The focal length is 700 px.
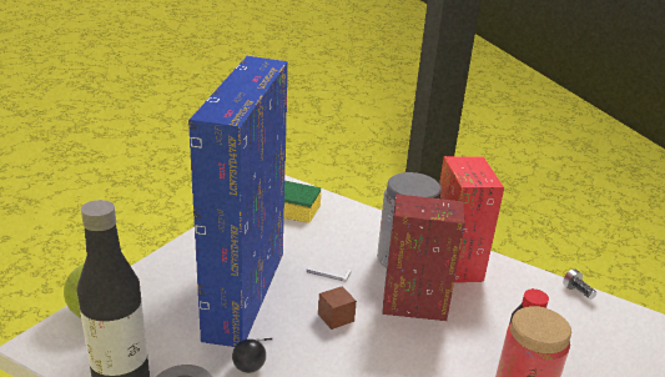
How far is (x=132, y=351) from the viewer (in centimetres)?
76.3

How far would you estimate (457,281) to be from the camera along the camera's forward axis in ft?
3.31

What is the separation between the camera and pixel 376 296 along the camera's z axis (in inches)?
38.32

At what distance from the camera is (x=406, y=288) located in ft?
3.00

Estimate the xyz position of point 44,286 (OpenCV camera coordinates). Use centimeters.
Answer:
(-83.0, 28.8, 211.7)

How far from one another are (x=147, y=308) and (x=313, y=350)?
226mm

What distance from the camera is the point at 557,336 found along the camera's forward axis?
2.388 ft

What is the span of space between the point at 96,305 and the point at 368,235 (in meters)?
0.49

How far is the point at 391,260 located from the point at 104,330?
0.35m

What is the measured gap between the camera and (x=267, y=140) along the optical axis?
2.791 feet

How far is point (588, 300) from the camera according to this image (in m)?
0.99

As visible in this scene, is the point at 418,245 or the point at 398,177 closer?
the point at 418,245

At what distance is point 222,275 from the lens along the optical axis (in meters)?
0.82

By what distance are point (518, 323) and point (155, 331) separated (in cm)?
44.9

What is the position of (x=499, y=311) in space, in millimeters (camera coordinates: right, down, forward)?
(235, 173, 957)
